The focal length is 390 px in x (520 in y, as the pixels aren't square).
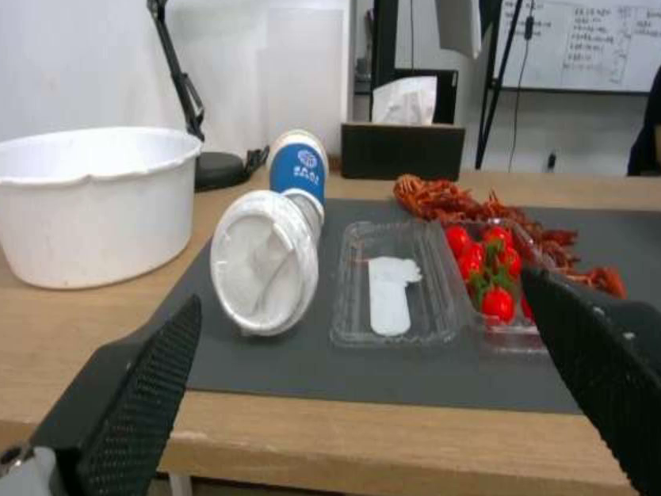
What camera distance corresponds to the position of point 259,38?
0.79 meters

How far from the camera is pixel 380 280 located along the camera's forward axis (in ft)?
1.29

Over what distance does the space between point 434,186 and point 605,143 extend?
289.1 cm

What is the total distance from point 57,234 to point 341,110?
55.5cm

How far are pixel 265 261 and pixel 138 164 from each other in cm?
32.6

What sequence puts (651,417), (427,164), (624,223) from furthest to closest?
(427,164) > (624,223) > (651,417)

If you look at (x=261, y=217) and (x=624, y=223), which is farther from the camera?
(x=624, y=223)

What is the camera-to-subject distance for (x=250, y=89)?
32.18 inches

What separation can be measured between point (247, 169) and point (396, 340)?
0.50 m

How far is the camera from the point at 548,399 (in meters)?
0.27

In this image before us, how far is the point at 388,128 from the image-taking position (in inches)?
28.10

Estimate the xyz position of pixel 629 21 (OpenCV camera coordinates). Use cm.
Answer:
(183.1, -103.9, 240.0)

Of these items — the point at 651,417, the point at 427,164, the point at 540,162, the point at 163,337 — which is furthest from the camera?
the point at 540,162

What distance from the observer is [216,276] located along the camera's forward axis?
0.30 meters

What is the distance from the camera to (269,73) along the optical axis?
0.77 m

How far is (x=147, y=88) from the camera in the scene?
0.83 meters

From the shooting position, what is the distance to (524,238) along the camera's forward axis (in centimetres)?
42.1

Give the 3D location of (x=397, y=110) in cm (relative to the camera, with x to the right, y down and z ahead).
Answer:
(13.0, -20.0, 76.0)

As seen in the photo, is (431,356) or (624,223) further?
(624,223)

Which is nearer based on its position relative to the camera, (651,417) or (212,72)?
(651,417)

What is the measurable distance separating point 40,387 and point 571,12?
2.95m

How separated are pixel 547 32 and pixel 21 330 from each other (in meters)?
2.86

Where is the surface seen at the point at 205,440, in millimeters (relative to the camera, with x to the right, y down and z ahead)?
(-77, 89, 236)
